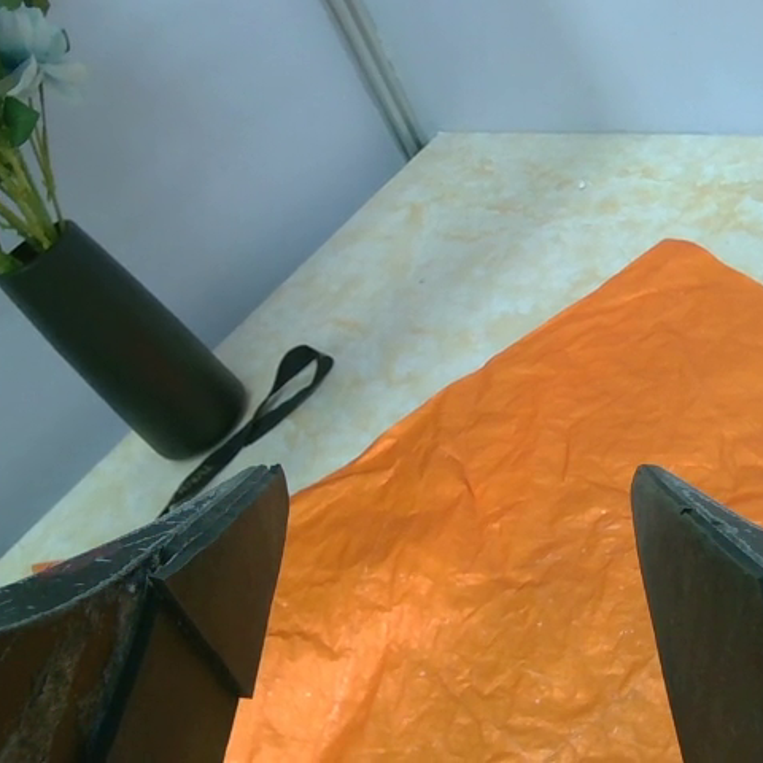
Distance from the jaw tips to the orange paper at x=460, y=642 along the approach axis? 6.3 cm
